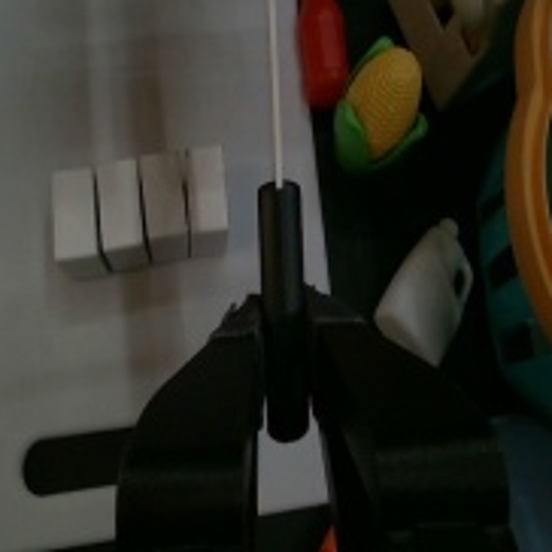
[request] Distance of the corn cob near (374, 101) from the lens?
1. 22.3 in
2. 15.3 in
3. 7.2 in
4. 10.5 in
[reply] 4.
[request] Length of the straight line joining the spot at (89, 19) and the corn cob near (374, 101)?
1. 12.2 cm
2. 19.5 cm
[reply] 2.
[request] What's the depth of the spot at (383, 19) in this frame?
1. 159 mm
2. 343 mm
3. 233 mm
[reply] 2.
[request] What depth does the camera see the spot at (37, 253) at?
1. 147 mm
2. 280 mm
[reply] 2.
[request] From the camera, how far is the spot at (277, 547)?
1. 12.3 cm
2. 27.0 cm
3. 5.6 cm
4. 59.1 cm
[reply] 2.
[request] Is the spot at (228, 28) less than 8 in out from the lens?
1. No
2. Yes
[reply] 1.
